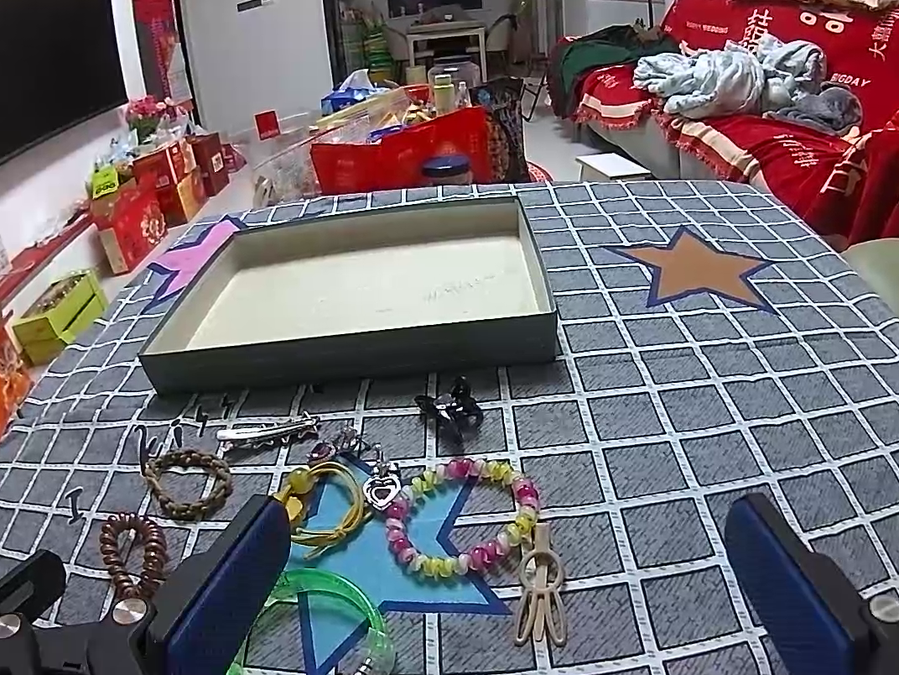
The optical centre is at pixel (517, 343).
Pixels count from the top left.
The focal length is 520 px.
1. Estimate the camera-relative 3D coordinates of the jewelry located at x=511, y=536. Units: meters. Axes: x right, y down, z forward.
(0.003, 0.079, 0.214)
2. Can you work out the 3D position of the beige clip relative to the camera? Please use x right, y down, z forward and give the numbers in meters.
(0.014, 0.106, 0.190)
